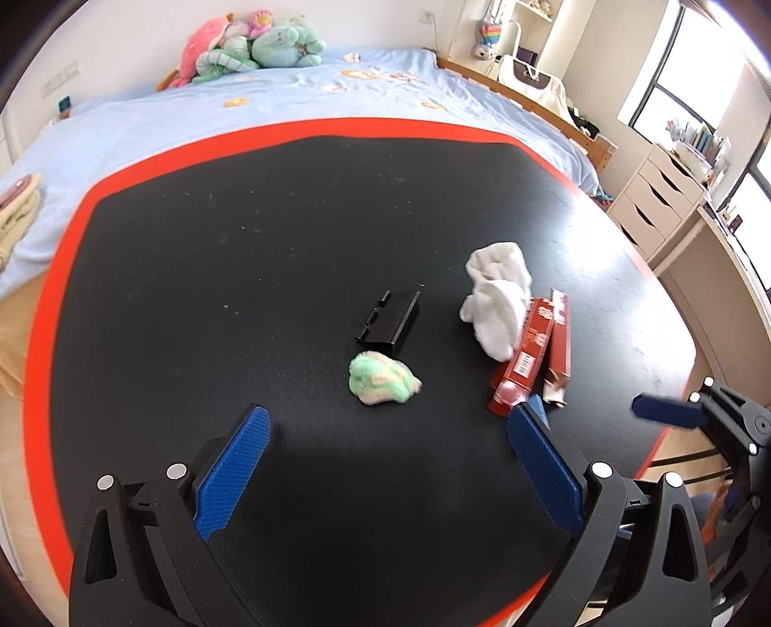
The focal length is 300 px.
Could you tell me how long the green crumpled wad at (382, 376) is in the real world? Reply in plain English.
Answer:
Estimated 3.6cm.
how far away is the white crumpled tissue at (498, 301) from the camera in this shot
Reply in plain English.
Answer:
That's 15.8cm.
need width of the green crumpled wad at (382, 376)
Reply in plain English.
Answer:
About 2.4cm, judging by the image.
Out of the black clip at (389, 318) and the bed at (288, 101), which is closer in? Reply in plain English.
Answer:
That would be the black clip.
